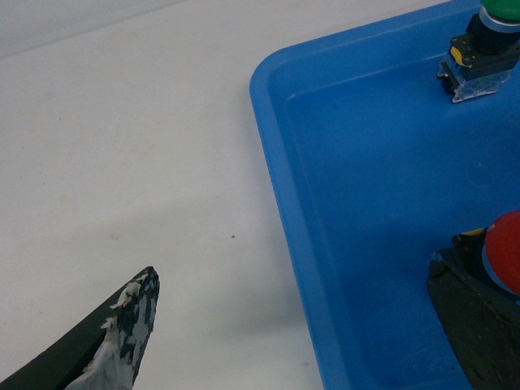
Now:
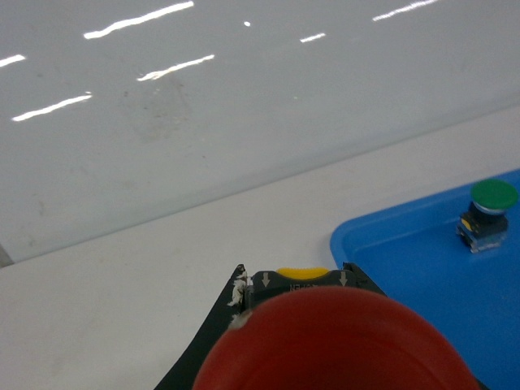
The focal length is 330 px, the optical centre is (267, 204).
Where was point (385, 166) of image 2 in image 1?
out of view
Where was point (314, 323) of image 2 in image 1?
on the gripper
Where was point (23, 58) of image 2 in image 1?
out of view
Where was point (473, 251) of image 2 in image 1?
[455, 101]
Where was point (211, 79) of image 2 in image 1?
out of view
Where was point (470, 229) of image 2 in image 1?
[460, 63]
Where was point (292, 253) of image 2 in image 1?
[205, 101]
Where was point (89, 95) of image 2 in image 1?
out of view
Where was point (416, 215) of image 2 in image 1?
[385, 44]
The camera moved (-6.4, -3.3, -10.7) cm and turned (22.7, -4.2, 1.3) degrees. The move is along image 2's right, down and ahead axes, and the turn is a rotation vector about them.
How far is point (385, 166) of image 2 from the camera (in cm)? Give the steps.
In image 1: out of view, so can't triangulate
Depth ≈ 48.1 cm
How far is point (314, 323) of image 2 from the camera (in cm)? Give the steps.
In image 1: it moves with the camera, so can't triangulate
Depth ≈ 6.5 cm
